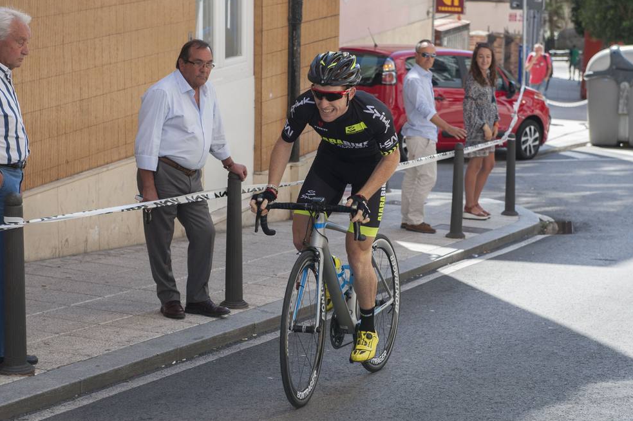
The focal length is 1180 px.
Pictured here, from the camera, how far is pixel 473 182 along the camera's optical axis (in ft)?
43.0

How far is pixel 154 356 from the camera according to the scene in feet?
22.4

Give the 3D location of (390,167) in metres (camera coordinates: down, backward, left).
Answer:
(-0.23, -6.26, -0.39)

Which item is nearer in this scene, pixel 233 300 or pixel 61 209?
pixel 233 300

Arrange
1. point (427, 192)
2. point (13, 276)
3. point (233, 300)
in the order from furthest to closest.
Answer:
point (427, 192)
point (233, 300)
point (13, 276)

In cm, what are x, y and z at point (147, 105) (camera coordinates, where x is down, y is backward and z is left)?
(-67, -753, 108)

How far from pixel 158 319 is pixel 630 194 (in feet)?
34.5

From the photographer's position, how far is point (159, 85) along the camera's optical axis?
24.7 ft

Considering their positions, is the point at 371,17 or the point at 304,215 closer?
the point at 304,215

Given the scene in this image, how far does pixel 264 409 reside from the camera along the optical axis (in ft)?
20.0

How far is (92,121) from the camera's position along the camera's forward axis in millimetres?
10277

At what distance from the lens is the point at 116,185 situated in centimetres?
1067

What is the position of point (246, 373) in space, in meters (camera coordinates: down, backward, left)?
(0.94, -6.82, 0.40)

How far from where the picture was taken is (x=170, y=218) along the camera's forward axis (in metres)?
7.75

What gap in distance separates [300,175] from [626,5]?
102 ft

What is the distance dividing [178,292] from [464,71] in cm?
1252

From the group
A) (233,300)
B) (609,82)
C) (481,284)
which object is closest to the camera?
(233,300)

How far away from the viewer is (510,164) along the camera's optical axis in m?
13.2

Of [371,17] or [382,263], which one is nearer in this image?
[382,263]

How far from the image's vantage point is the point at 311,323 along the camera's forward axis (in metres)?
6.09

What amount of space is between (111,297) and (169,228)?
0.93 metres

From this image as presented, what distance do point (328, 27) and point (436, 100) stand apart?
5.31 m

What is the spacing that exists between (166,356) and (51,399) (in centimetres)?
101
